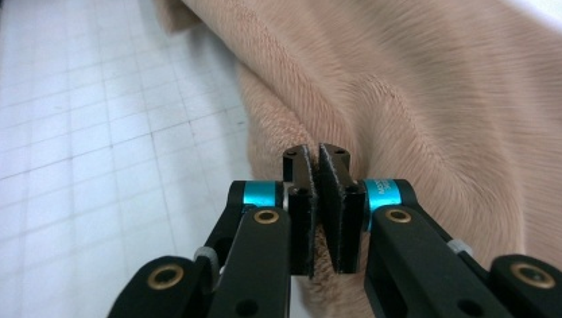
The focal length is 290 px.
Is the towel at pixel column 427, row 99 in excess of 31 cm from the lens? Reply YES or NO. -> NO
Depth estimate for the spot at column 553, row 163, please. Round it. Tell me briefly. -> The spot at column 553, row 163 sits about 16 cm away.
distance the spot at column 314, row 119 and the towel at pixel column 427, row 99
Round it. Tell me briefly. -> They're about 7 cm apart.
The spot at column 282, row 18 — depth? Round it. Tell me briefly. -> 19 cm.
